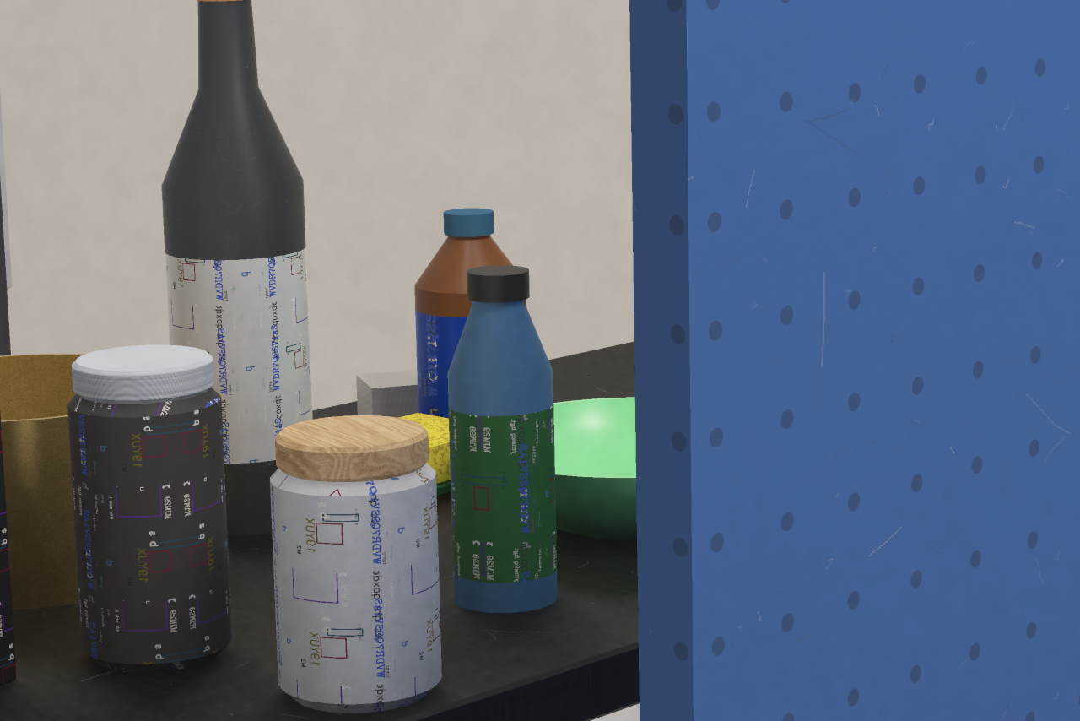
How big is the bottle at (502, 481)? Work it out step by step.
True size ≈ 16.7 cm
Endpoints: (497, 265), (506, 612)
Size in pixels = √((506 - 497)² + (612 - 265)²) = 347 px
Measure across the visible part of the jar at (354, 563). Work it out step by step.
True size ≈ 7.1 cm
Endpoints: (273, 567), (437, 560)
Size in pixels = √((437 - 273)² + (567 - 560)²) = 164 px
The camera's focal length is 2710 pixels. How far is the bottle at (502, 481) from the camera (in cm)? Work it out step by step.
Depth = focal length · true size / size in pixels = 2710 · 16.7 / 347 = 130.4 cm
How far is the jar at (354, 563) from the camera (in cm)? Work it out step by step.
Depth = focal length · true size / size in pixels = 2710 · 7.1 / 164 = 117.3 cm
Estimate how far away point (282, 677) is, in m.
1.178
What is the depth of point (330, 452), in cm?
114.0
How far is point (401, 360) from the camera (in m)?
4.050
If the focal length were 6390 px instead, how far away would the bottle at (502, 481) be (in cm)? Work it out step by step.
Depth = focal length · true size / size in pixels = 6390 · 16.7 / 347 = 307.5 cm
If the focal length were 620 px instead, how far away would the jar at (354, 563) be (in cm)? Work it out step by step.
Depth = focal length · true size / size in pixels = 620 · 7.1 / 164 = 26.8 cm
